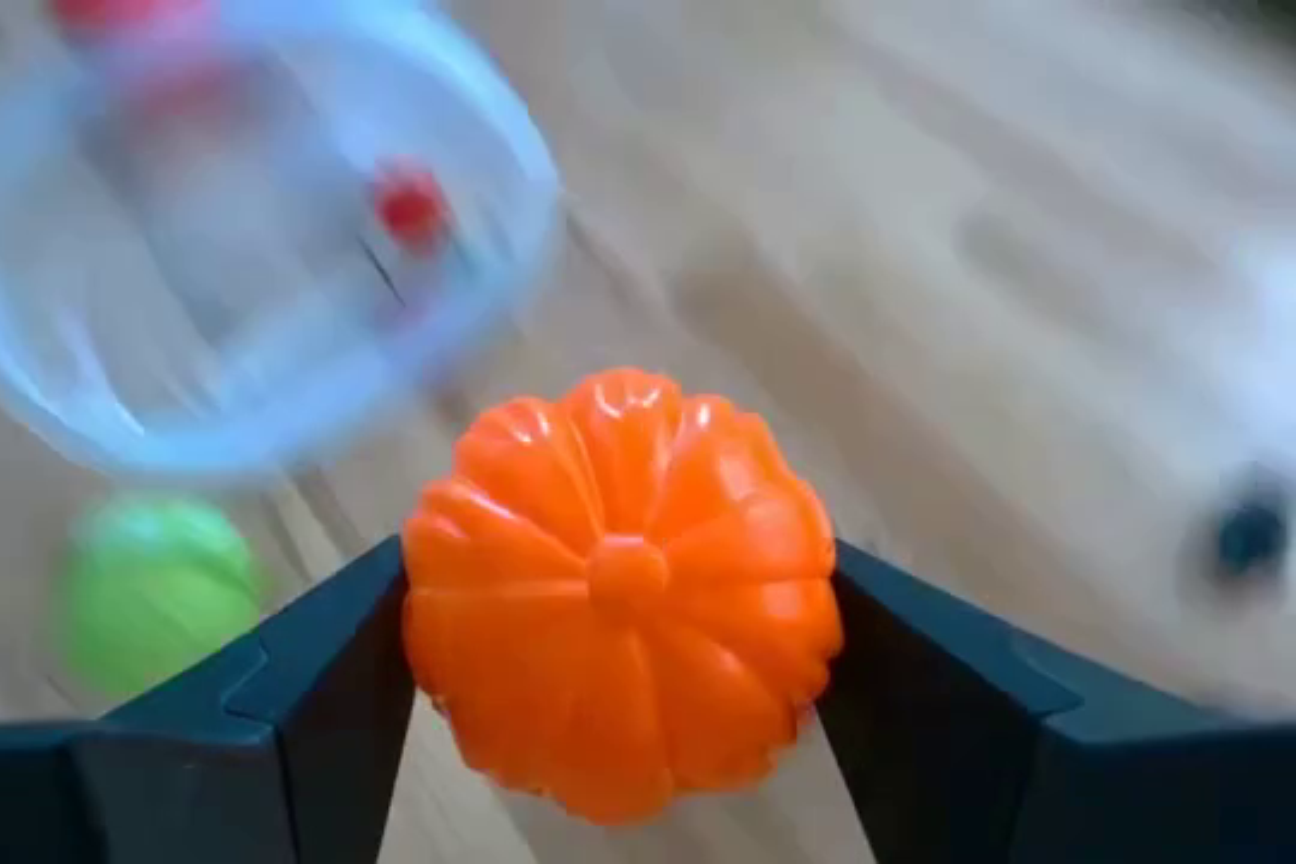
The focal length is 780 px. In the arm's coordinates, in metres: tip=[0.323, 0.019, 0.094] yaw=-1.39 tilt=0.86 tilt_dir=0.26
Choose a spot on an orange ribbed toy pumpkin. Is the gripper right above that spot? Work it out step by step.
Orange ribbed toy pumpkin: at (618, 596)
Spot straight below the gripper: (618, 569)
Offset right in the image ≈ 0.000 m
Offset up in the image ≈ -0.011 m
Image right, in the arm's axes = (cos(yaw), sin(yaw)) = (cos(-1.39), sin(-1.39)) = (0.180, -0.984)
Image up, in the arm's axes = (-sin(yaw), cos(yaw)) = (0.984, 0.180)
Move = offset right * image right + offset up * image up = 0.000 * (0.180, -0.984) + (-0.011) * (0.984, 0.180) = (-0.011, -0.002) m
New position = tip + move = (0.323, 0.019) + (-0.011, -0.002) = (0.312, 0.017) m
Length of the move = sqrt((-0.011)^2 + (-0.002)^2) = 0.011 m
Lined up (within 0.02 m)? 0.011 < 0.02, so yes
